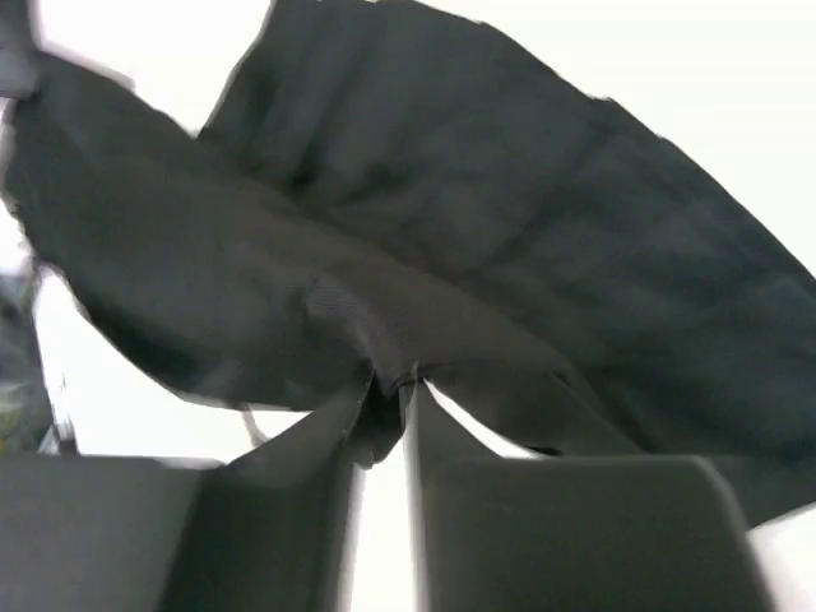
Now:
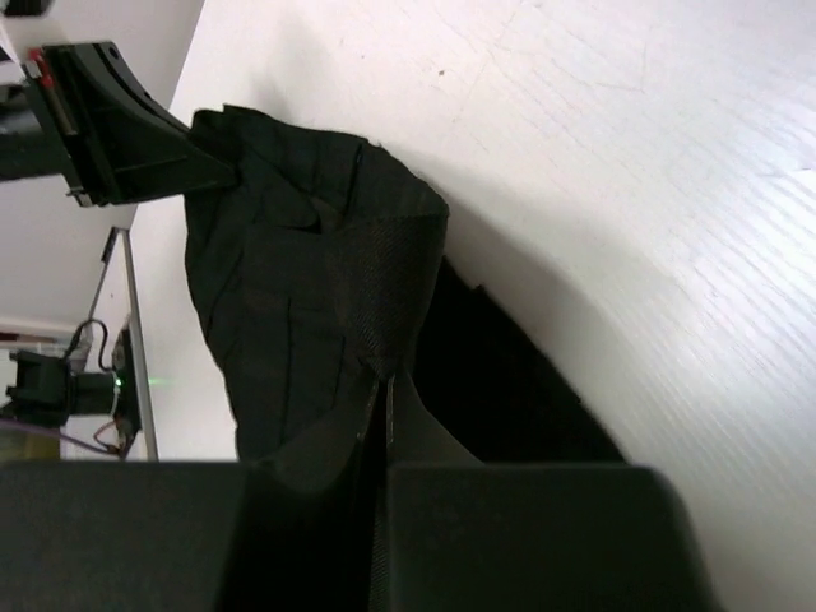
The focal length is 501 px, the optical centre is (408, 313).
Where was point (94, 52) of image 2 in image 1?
out of view
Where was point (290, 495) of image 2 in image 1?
on the gripper
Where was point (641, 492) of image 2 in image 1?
on the gripper
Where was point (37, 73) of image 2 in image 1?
out of view
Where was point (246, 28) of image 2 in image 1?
out of view
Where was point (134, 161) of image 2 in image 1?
out of view
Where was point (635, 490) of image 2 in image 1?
on the gripper
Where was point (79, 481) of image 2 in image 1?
on the gripper
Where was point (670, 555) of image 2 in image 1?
on the gripper
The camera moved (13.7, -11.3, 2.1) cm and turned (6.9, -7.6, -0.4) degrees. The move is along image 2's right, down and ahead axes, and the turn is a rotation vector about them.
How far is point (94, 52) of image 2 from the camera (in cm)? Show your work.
Same point in image 1: out of view, so can't triangulate
Estimated depth ≈ 32.1 cm
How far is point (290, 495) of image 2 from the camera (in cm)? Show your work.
Same point in image 1: it moves with the camera, so can't triangulate
Estimated depth ≈ 4.2 cm
